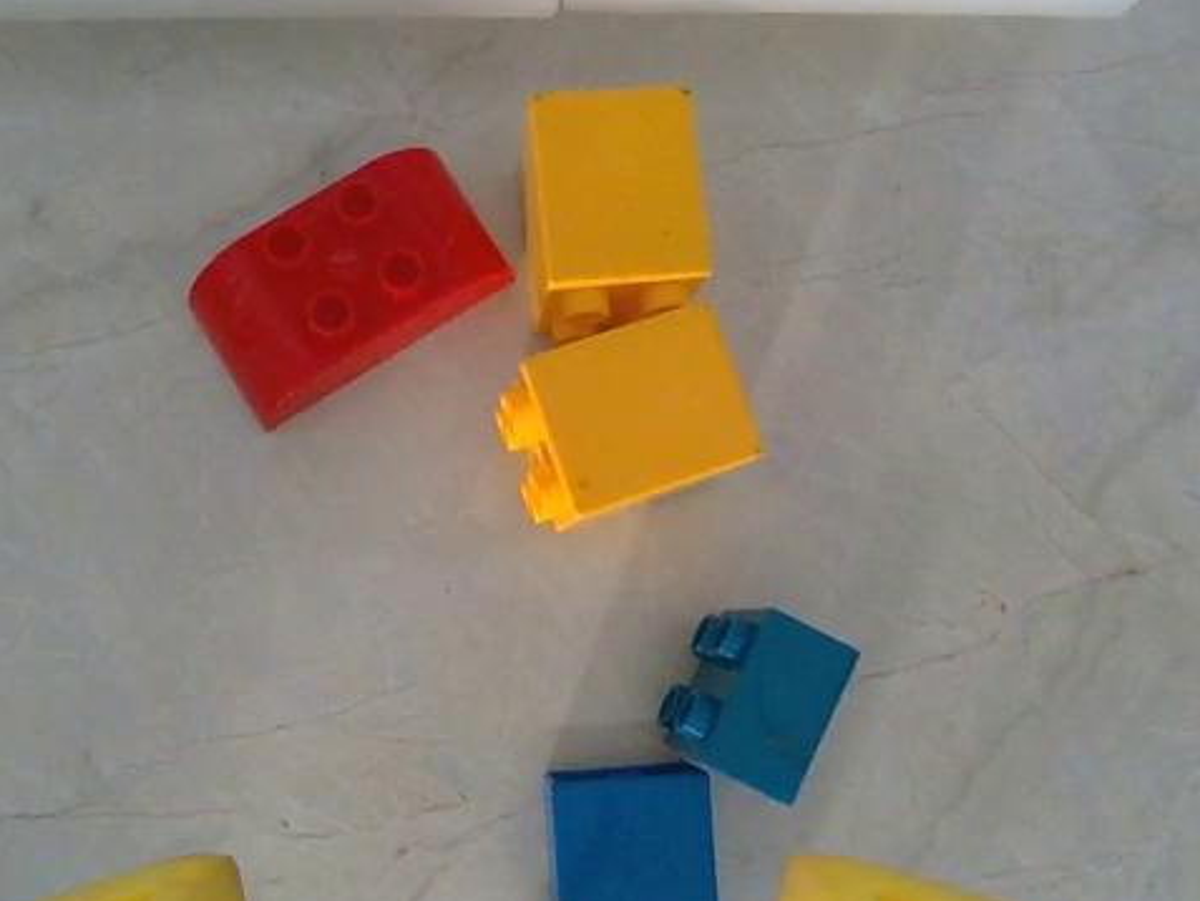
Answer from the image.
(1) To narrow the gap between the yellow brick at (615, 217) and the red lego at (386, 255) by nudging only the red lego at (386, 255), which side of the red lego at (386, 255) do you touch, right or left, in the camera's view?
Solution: left
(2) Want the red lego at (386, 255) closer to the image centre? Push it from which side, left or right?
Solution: left
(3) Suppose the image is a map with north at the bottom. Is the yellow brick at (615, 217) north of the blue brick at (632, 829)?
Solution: no
